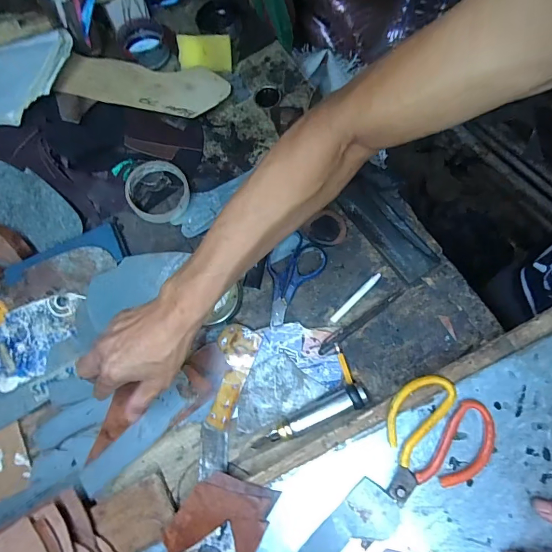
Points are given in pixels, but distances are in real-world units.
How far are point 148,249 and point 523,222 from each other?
1487mm

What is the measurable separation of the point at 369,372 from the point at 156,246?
33.0 cm

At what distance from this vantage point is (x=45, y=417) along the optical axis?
1.509 ft

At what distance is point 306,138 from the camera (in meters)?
0.325

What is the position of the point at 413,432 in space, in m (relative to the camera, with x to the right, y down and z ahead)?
(0.146, 0.166, 0.404)

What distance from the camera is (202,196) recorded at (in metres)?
0.556

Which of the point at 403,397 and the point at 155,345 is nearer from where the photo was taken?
the point at 155,345

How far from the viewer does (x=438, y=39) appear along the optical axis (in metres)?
0.244

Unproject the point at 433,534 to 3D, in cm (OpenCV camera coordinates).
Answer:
(15.7, 25.9, 38.2)

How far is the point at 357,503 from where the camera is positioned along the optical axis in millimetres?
389

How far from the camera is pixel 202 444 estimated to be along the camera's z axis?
1.459 ft

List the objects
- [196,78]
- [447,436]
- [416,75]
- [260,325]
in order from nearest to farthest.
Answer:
[416,75]
[447,436]
[260,325]
[196,78]

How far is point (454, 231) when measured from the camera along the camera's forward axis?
5.101 ft

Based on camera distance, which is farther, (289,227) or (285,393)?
(285,393)

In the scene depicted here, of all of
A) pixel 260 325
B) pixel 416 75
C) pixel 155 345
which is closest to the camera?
pixel 416 75

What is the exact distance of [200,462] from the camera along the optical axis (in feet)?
1.437

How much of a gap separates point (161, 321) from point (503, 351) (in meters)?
0.365

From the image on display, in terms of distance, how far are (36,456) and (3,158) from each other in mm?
389

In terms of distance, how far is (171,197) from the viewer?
0.564 metres

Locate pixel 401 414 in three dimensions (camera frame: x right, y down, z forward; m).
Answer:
(0.136, 0.150, 0.413)

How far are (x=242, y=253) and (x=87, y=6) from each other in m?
0.514

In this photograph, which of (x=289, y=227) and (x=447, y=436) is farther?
(x=447, y=436)

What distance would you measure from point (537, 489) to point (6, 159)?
29.24 inches
